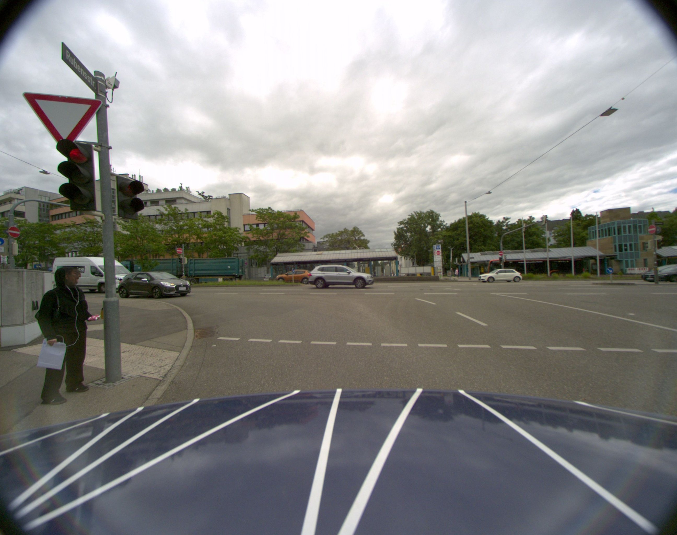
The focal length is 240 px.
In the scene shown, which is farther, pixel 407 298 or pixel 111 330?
pixel 407 298

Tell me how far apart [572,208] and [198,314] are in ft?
331

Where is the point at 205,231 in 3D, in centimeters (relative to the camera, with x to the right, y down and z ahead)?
(-2794, -802, 4948)

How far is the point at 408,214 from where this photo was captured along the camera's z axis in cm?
7846

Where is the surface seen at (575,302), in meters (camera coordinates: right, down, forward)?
(8.07, 1.11, 8.16)

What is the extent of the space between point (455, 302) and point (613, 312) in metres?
4.02

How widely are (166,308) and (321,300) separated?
615 cm

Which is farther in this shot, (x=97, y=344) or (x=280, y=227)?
(x=280, y=227)

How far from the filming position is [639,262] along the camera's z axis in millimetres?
38297

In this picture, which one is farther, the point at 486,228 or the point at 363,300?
the point at 486,228

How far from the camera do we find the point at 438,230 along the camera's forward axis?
7086 centimetres

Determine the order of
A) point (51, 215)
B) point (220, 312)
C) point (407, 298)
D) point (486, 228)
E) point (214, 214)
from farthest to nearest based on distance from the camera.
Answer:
point (51, 215) > point (486, 228) > point (214, 214) > point (407, 298) > point (220, 312)

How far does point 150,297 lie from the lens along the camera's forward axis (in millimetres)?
12528

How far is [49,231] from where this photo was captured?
47.4 m

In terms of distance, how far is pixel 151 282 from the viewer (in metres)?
12.6

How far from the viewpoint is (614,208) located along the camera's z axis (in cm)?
4182

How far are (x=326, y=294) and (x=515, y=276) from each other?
2166 centimetres

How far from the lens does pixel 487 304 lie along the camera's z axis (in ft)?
27.8

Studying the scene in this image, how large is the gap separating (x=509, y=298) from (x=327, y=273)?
34.6 ft

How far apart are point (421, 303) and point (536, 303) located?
12.6 feet

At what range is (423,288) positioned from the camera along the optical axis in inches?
601

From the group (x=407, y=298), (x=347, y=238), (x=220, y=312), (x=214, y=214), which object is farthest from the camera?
(x=214, y=214)

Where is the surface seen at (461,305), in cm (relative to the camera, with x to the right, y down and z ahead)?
(435, 125, 849)
